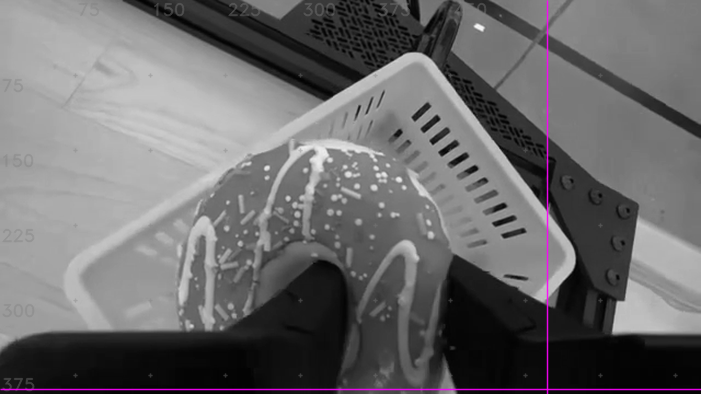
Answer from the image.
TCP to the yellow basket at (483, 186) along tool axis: 60 millimeters
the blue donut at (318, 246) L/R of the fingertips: left
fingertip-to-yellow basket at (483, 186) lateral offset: right 50 millimeters
